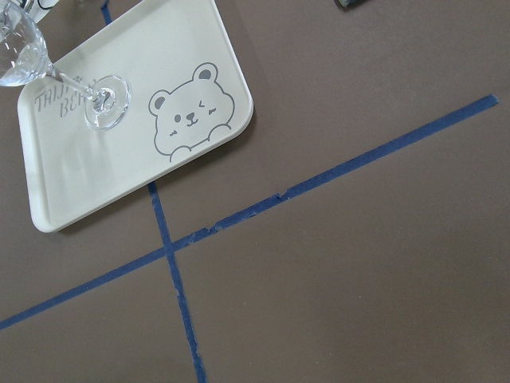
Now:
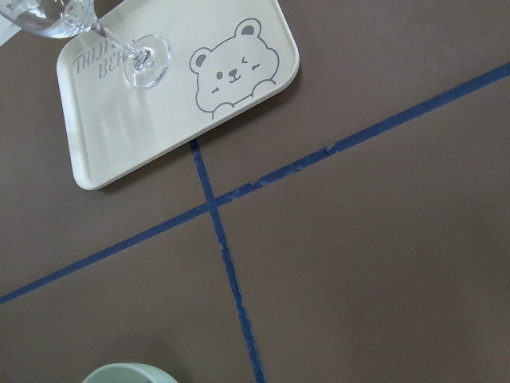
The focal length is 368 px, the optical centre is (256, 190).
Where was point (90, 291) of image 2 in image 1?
[47, 337]
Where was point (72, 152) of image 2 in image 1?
[30, 192]
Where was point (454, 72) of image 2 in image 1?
[399, 122]
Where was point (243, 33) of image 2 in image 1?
[200, 77]
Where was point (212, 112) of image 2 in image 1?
[170, 155]
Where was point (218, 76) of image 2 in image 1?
[176, 120]
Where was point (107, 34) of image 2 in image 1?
[64, 79]
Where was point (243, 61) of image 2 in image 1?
[200, 105]
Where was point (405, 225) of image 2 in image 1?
[354, 273]
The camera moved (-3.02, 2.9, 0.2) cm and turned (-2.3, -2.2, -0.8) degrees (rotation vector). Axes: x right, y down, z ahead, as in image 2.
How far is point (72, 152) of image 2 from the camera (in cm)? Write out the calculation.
In image 1: (30, 192)
Lens distortion: small
Corrected for the turn = (30, 192) rotated by (2.3, 2.2, 0.8) degrees = (49, 174)
Parallax in x = 49 - 72 = -23 px
Pixels from centre = 49 - 256 = -207 px
Depth = (focal length * move right - pixels from centre * move ahead) / parallax = (368 * (-3.02) - (-207) * 0.2) / (-23) = (-1111.36 - (-41.4)) / (-23) = -1069.96 / (-23) = 46.5 cm
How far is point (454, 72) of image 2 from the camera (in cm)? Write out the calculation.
In image 1: (399, 122)
Lens distortion: small
Corrected for the turn = (399, 122) rotated by (2.3, 2.2, 0.8) degrees = (418, 108)
Parallax in x = 418 - 454 = -36 px
Pixels from centre = 418 - 256 = 162 px
Depth = (focal length * move right - pixels from centre * move ahead) / parallax = (368 * (-3.02) - 162 * 0.2) / (-36) = (-1111.36 - 32.4) / (-36) = -1143.76 / (-36) = 31.8 cm
